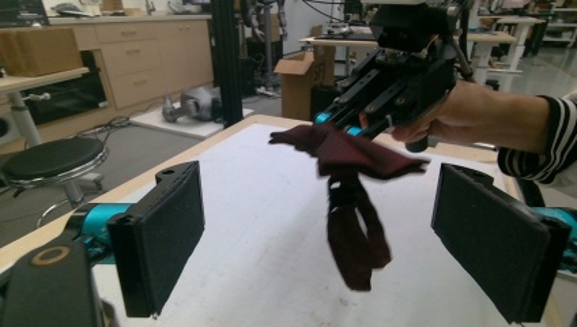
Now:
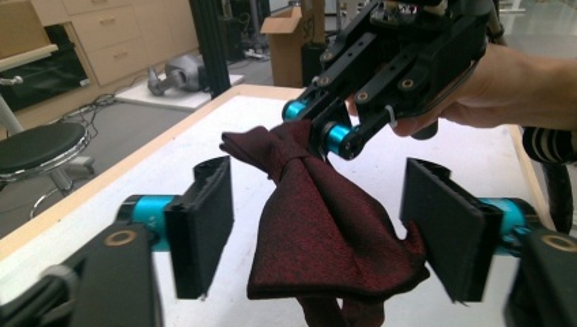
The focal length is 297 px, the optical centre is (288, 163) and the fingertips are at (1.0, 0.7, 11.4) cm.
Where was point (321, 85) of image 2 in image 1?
[341, 102]
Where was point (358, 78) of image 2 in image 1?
[367, 99]
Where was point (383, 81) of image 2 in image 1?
[384, 99]
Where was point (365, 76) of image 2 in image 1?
[371, 98]
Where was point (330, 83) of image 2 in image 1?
[347, 101]
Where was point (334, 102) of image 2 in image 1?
[350, 112]
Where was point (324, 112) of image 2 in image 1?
[344, 118]
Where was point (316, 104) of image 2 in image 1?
[338, 113]
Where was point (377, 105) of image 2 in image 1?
[380, 115]
